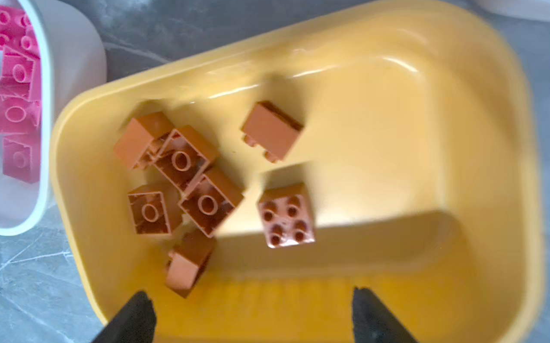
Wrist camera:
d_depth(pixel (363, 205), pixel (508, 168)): 7.0 centimeters
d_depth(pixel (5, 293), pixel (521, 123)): 17.9 centimeters
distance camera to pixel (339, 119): 19.3 centimeters
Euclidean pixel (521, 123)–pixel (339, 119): 8.9 centimeters
